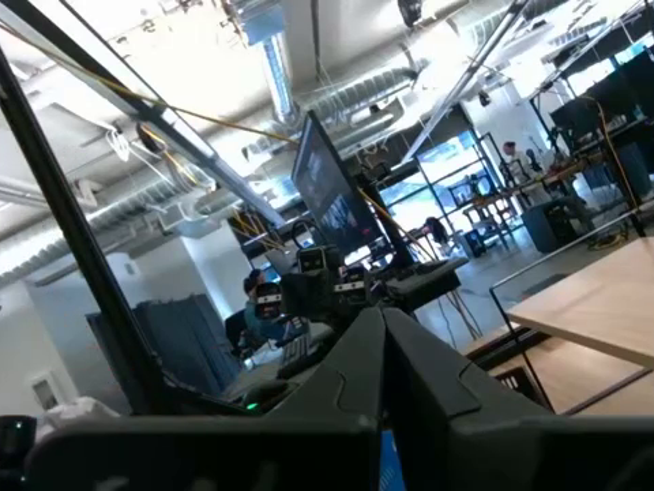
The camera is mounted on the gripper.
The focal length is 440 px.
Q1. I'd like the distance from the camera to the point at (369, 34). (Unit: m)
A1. I'd say 4.097 m.

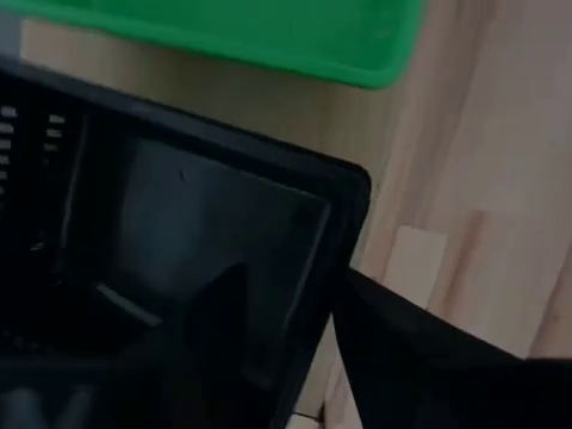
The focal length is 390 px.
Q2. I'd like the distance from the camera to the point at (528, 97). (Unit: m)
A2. I'd say 0.307 m.

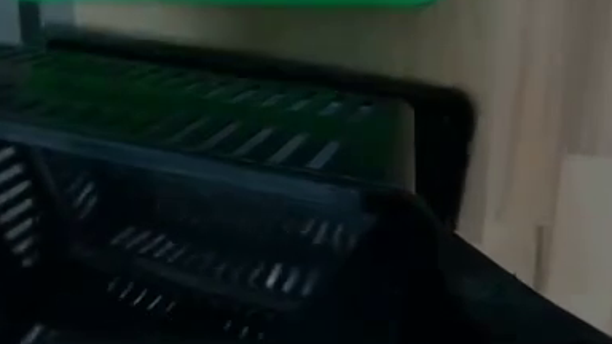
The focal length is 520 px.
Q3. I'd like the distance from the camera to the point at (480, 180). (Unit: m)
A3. I'd say 0.345 m.

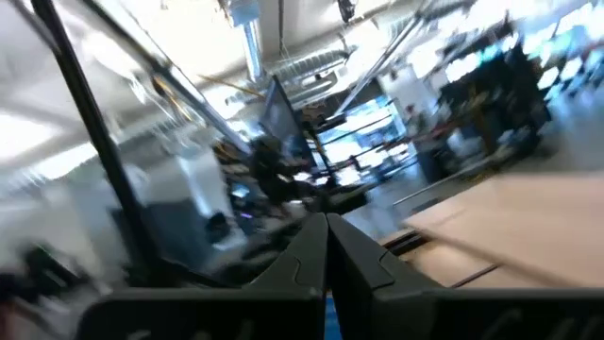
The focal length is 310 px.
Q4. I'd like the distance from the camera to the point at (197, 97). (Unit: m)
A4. I'd say 3.562 m.

